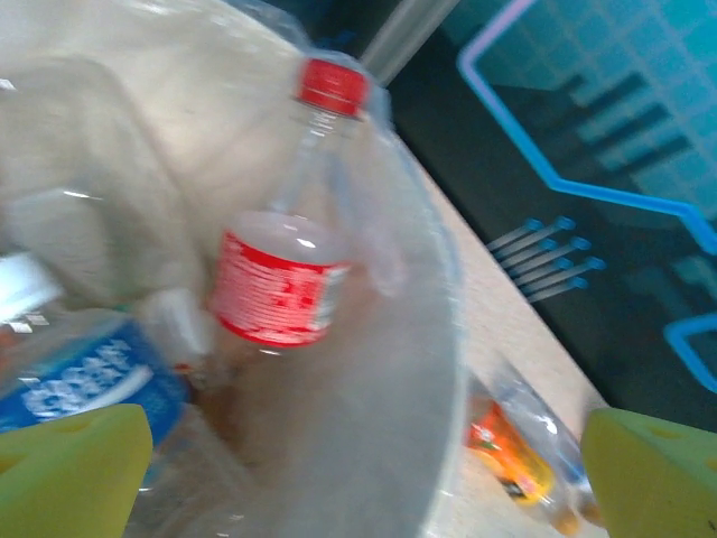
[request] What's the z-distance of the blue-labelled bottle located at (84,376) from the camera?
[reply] about 15.9 centimeters
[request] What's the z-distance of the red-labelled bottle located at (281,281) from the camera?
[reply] about 19.3 centimeters
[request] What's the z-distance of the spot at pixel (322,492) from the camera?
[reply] about 21.1 centimeters
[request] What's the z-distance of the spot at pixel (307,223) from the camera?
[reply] about 21.8 centimeters
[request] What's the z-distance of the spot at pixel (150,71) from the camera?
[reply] about 21.0 centimeters
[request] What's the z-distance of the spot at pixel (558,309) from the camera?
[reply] about 69.7 centimeters
